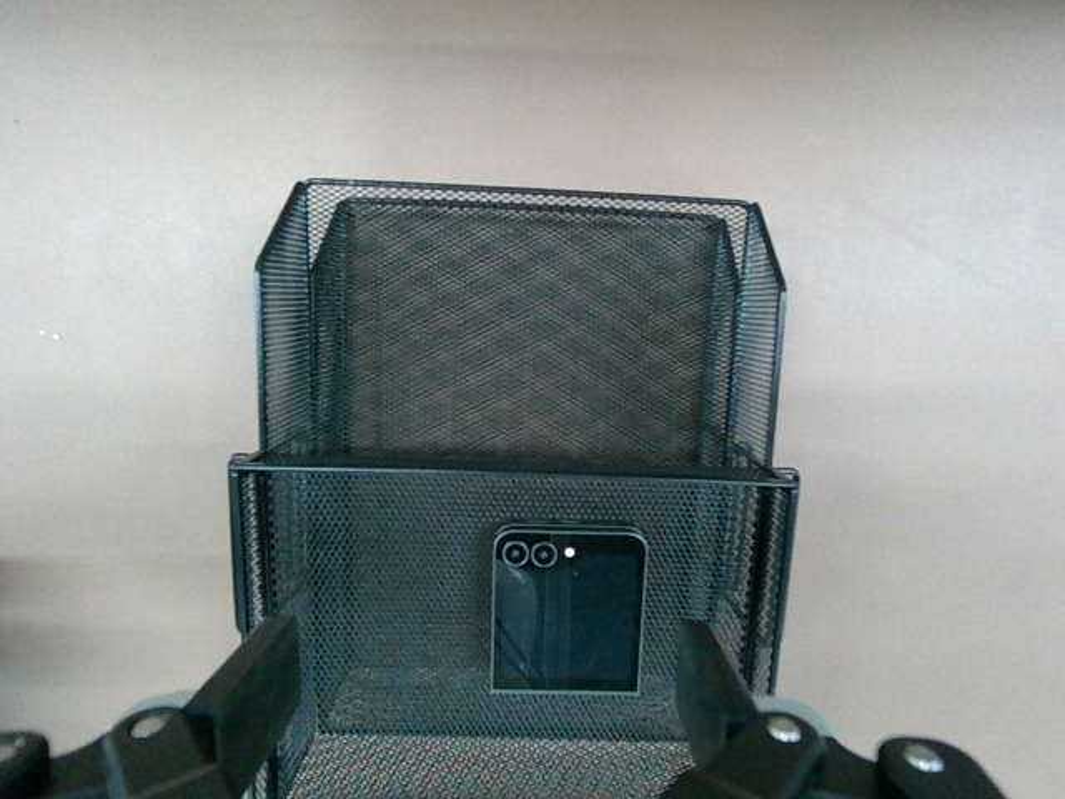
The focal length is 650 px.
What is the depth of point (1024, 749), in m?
0.470
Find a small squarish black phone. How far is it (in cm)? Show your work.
Pixel: (569, 610)
Endpoints: (493, 608), (643, 610)
Span in pixels = √((643 − 493)² + (610 − 608)²) = 150 px
Actual span ≈ 7.0 cm
Distance from the camera = focal length × actual span / span in pixels = 650 × 7.0 / 150 = 30.3 cm
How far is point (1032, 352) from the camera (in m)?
0.427
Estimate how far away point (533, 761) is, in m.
0.373
